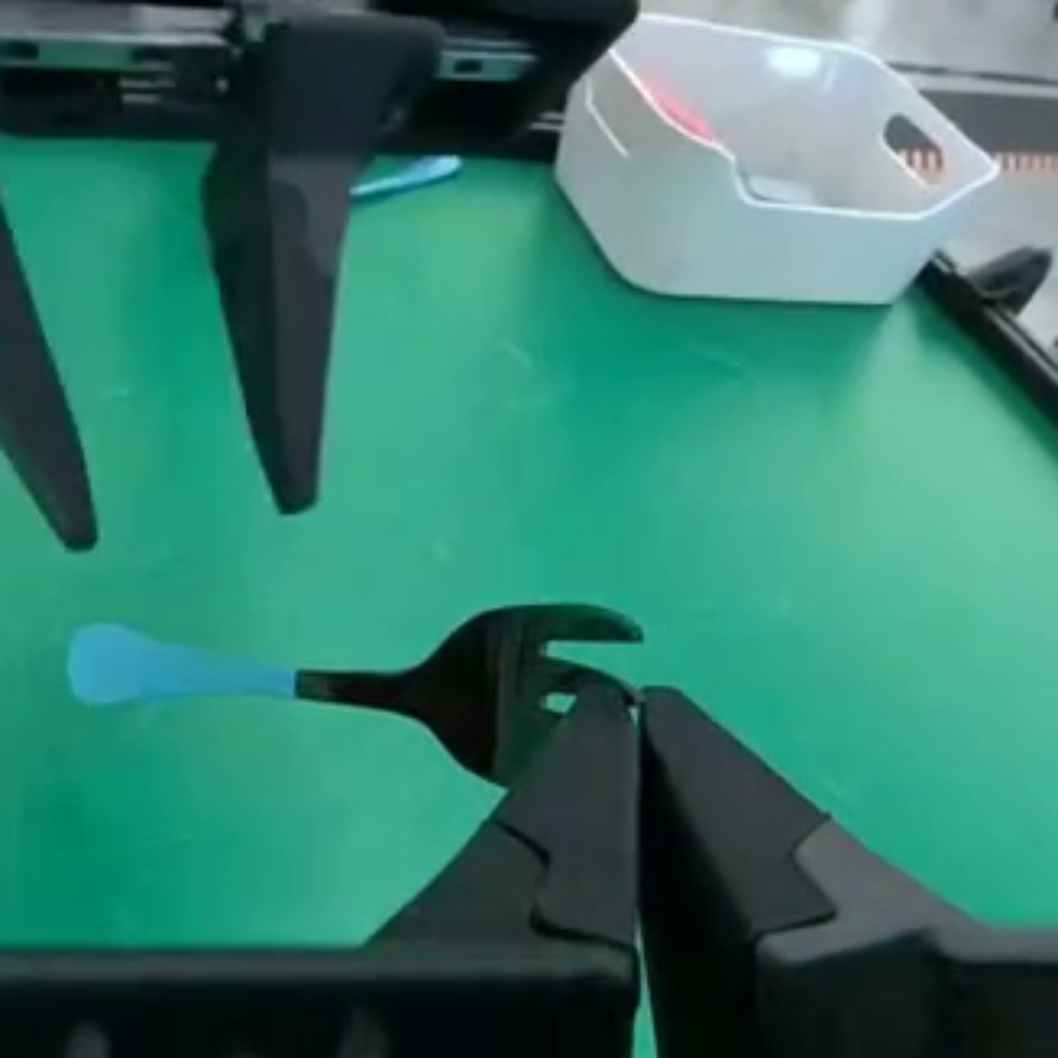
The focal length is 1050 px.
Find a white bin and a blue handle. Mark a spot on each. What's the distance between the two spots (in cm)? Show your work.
White bin: pixel (768, 143), depth ≈ 61.8 cm
Blue handle: pixel (127, 668), depth ≈ 29.5 cm
Difference in the image plane ≈ 37.7 cm
Depth difference = 61.8 − 29.5 = 32.3 cm
Straight-line distance = √(difference in the image plane² + depth difference²) = √(37.7² + 32.3²) = 49.6 cm
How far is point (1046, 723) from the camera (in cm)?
38.3
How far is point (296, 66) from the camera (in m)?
0.162
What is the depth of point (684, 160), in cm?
46.5
